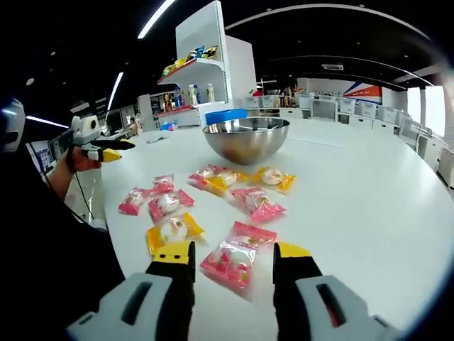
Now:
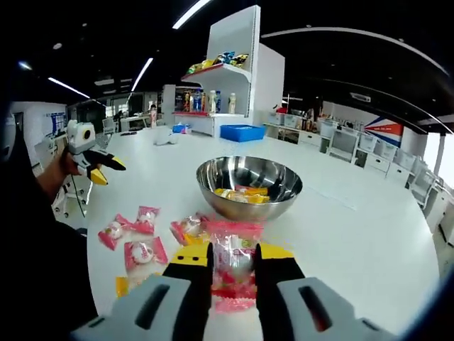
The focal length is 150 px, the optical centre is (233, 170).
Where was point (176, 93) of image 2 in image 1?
[152, 101]
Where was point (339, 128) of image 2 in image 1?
[316, 97]
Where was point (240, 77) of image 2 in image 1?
[214, 68]
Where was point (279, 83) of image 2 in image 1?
[250, 69]
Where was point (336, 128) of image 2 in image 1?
[314, 98]
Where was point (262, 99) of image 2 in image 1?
[238, 86]
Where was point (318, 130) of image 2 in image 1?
[297, 104]
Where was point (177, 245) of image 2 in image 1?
[199, 191]
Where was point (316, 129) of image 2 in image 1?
[295, 104]
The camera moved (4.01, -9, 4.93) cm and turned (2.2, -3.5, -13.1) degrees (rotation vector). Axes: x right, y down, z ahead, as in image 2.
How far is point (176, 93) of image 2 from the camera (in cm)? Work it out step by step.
Same point in image 1: (152, 101)
Lens distortion: too large to triangulate
Depth: about 660.4 cm
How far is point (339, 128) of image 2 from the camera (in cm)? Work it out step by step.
Same point in image 1: (316, 97)
Lens distortion: too large to triangulate
Depth: about 173.5 cm
